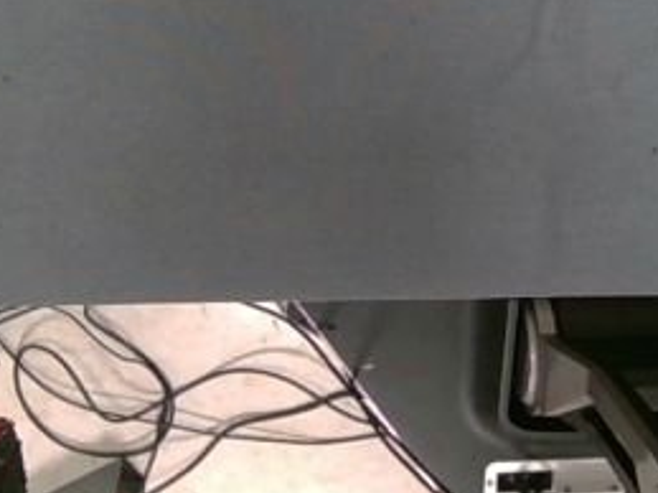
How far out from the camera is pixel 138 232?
251 mm

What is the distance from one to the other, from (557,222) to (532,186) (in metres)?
0.013

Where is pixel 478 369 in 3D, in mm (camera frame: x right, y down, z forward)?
(146, 120, 967)

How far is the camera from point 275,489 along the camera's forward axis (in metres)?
1.450

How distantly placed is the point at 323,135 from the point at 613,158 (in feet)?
0.238

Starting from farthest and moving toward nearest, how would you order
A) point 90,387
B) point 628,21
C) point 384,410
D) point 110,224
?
point 90,387
point 384,410
point 110,224
point 628,21

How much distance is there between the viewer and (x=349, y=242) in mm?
255

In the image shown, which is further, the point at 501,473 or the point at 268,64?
the point at 501,473

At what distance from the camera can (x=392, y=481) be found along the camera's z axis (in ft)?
4.743

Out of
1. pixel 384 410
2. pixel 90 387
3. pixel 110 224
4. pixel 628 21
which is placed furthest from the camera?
pixel 90 387

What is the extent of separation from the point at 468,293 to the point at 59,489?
1.291 meters

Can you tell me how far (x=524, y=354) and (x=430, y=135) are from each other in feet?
2.433

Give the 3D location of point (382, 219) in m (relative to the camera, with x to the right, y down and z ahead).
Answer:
(0.014, -0.007, 0.252)

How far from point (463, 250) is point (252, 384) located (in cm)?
112.3

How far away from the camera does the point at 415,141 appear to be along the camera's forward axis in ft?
0.794

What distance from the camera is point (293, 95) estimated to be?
235mm

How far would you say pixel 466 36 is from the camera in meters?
0.229

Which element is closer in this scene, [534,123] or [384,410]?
[534,123]

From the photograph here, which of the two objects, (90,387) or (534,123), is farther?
(90,387)

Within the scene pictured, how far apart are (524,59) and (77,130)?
108 millimetres

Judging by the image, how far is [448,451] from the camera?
3.336ft

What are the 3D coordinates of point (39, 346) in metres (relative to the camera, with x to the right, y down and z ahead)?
(-0.386, 0.134, 1.317)

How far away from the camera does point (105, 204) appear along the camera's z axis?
24.7cm
